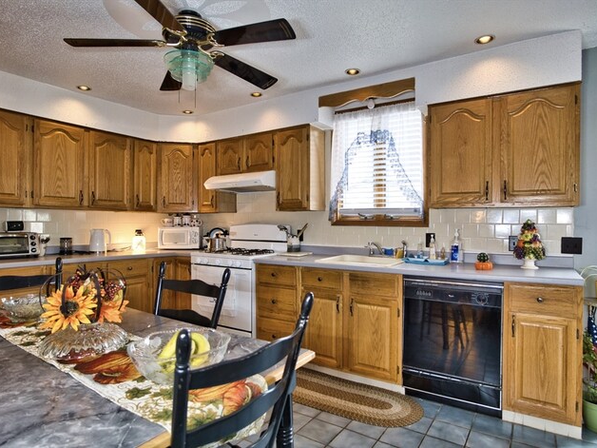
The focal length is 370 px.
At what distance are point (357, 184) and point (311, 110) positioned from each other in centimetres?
81

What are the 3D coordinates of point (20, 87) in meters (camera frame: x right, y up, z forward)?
(-2.40, 1.17, 3.21)

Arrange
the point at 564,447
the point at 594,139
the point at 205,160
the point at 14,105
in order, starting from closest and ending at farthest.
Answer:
the point at 564,447 → the point at 594,139 → the point at 14,105 → the point at 205,160

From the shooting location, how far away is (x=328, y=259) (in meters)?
3.19

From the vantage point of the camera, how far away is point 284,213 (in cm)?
395

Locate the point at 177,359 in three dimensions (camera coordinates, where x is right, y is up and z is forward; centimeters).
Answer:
(-21, -23, 64)

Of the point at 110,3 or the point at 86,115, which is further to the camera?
the point at 86,115

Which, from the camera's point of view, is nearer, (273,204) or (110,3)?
(110,3)

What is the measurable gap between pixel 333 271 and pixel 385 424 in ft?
3.57

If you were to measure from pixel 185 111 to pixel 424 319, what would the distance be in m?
3.31

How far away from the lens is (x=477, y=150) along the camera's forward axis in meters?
2.67

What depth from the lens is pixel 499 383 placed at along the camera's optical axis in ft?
7.49

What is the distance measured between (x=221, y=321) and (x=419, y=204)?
2114 mm

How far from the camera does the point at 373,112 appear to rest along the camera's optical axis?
3.40 meters

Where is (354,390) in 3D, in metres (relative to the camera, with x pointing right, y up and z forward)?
(0.40, -1.20, 2.69)

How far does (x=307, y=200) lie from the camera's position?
3.48 m

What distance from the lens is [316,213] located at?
3717mm

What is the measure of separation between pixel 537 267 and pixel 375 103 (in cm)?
189

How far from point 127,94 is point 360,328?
308cm

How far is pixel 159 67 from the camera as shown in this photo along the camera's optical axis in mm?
2996

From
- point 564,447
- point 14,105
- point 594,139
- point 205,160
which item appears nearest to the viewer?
point 564,447

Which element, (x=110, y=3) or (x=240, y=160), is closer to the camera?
(x=110, y=3)

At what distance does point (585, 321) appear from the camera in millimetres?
2423
